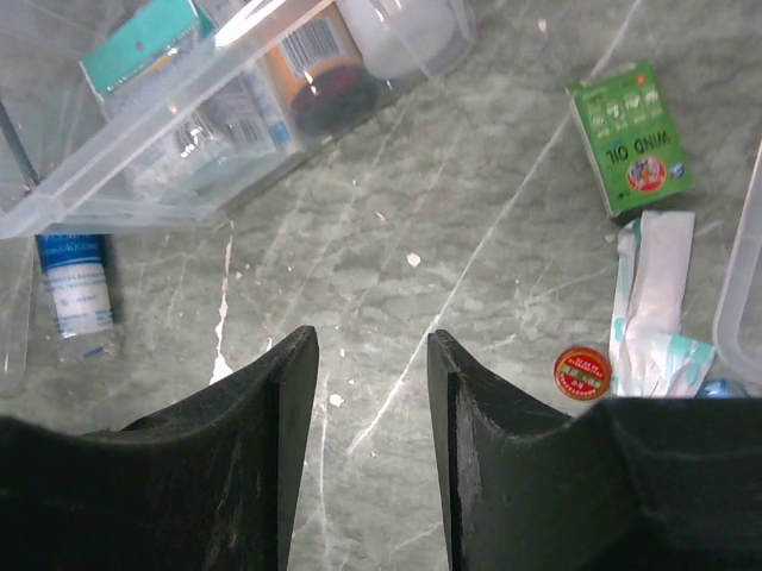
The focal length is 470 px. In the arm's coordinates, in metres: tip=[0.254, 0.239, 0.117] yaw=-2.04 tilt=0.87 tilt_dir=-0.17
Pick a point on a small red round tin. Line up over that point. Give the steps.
Small red round tin: pixel (584, 371)
Going straight down, the gripper lands at: (450, 302)
Gap right in the image: about 0.066 m
Gap up in the image: about -0.030 m
Image right, in the arm's axes = (cos(yaw), sin(yaw)) = (cos(-2.04), sin(-2.04)) = (-0.452, -0.892)
Image up, in the arm's axes = (-sin(yaw), cos(yaw)) = (0.892, -0.452)
Move = gap right * image right + gap up * image up = 0.066 * (-0.452, -0.892) + (-0.030) * (0.892, -0.452) = (-0.057, -0.045) m
Target = tip + move = (0.254, 0.239) + (-0.057, -0.045) = (0.197, 0.194) m
Length of the move = sqrt((-0.057)^2 + (-0.045)^2) = 0.073 m
Lined up before the move (within 0.02 m)? 0.073 >= 0.02, so no
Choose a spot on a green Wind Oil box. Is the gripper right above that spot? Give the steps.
Green Wind Oil box: pixel (630, 133)
Going straight down, the gripper lands at: (450, 302)
Gap right in the image: about 0.081 m
Gap up in the image: about 0.078 m
Image right, in the arm's axes = (cos(yaw), sin(yaw)) = (cos(-2.04), sin(-2.04)) = (-0.452, -0.892)
Image up, in the arm's axes = (-sin(yaw), cos(yaw)) = (0.892, -0.452)
Move = gap right * image right + gap up * image up = 0.081 * (-0.452, -0.892) + 0.078 * (0.892, -0.452) = (0.033, -0.108) m
Target = tip + move = (0.254, 0.239) + (0.033, -0.108) = (0.287, 0.131) m
Length of the move = sqrt(0.033^2 + (-0.108)^2) = 0.113 m
Lined up (within 0.02 m)? 0.113 >= 0.02, so no
